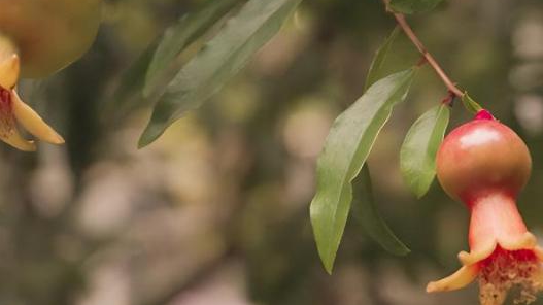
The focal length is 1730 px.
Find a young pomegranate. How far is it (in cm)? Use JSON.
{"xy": [496, 216], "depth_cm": 43.8}
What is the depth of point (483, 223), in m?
0.438
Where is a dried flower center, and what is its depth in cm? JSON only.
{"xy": [510, 276], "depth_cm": 45.2}
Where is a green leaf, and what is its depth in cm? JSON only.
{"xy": [349, 160], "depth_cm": 43.7}
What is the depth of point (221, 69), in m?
0.475
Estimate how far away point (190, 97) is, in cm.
47.5
